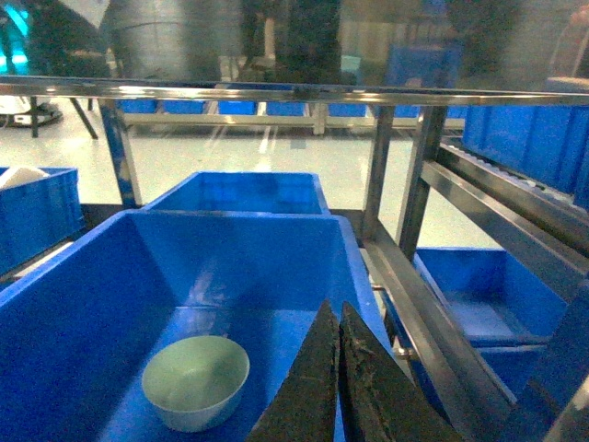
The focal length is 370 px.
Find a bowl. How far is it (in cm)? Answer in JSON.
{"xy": [193, 381], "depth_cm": 46.4}
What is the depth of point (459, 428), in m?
0.440
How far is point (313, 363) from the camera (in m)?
0.074
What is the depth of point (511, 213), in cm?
55.7
